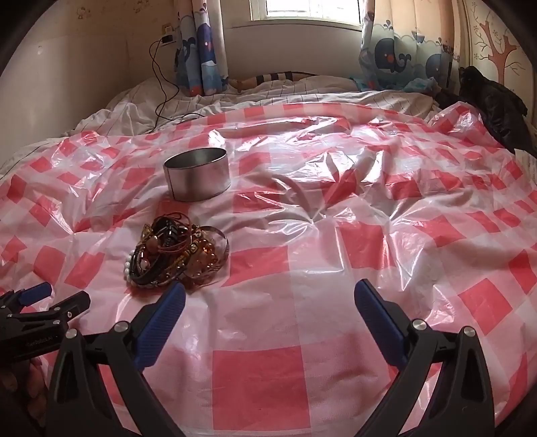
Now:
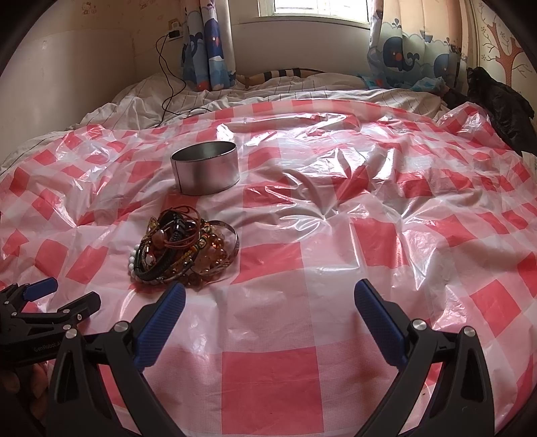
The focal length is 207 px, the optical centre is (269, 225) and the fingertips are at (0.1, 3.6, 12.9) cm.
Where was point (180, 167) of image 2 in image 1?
[172, 174]
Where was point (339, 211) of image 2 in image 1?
[327, 215]
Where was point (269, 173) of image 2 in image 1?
[259, 179]
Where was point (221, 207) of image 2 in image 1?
[212, 213]
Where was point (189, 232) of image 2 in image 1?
[181, 238]
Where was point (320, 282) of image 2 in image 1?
[306, 284]
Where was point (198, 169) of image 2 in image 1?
[190, 176]
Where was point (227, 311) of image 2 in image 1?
[217, 313]
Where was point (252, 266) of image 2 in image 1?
[242, 270]
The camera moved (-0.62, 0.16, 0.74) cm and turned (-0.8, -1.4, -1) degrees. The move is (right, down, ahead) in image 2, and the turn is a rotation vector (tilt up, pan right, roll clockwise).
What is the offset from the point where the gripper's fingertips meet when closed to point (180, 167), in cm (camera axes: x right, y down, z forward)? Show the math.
Same point in image 1: (172, 174)
Lens distortion: too large to triangulate
Depth by eye ≈ 24.6 cm
Right of the camera ≈ -11.7 cm
Down from the camera ≈ -7.6 cm
Offset = (right, down, depth) − fingertips = (-11.7, -7.6, 24.6) − (0.1, 3.6, 12.9) = (-11.8, -11.2, 11.7) cm
Between the fingers? no
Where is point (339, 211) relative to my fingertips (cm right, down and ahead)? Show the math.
Same point in image 1: (327, 215)
Lens distortion: small
With the camera's turn undone = (327, 215) rotated by (0.8, 1.4, 1) degrees = (333, 213)
Parallax in x = 333 − 339 = -6 px, too small to triangulate
Depth by eye ≈ 21.6 cm
Right of the camera ≈ 7.7 cm
Down from the camera ≈ -1.5 cm
Offset = (right, down, depth) − fingertips = (7.7, -1.5, 21.6) − (0.1, 3.6, 12.9) = (7.6, -5.1, 8.7) cm
Between the fingers? no
